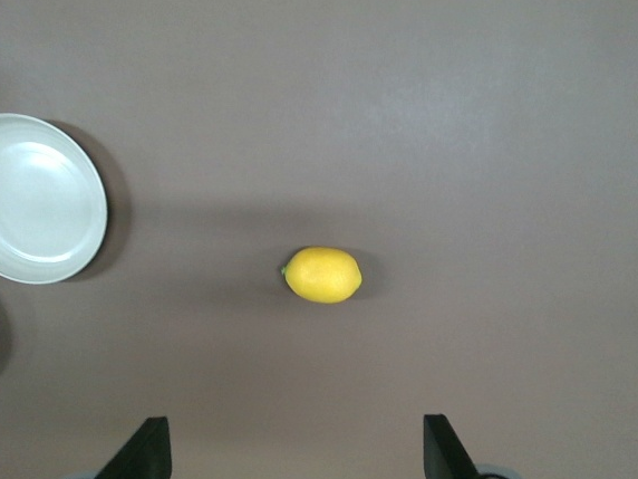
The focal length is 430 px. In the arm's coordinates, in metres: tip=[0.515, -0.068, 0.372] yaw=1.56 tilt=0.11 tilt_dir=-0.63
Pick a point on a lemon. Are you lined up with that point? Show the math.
Lemon: at (321, 274)
Where the gripper would land: (332, 258)
Offset right in the picture ≈ -0.012 m
Offset up in the picture ≈ -0.016 m
Picture right, in the arm's axes = (cos(yaw), sin(yaw)) = (cos(1.56), sin(1.56)) = (0.011, 1.000)
Picture up, in the arm's axes = (-sin(yaw), cos(yaw)) = (-1.000, 0.011)
Move = offset right × picture right + offset up × picture up = -0.012 × (0.011, 1.000) + (-0.016) × (-1.000, 0.011) = (0.016, -0.012) m
Goal = tip + move = (0.515, -0.068) + (0.016, -0.012) = (0.531, -0.080) m
Distance to move = √(0.016² + (-0.012)²) = 0.02000 m
Lined up (within 0.02 m)? 0.02000 ≥ 0.02, so no
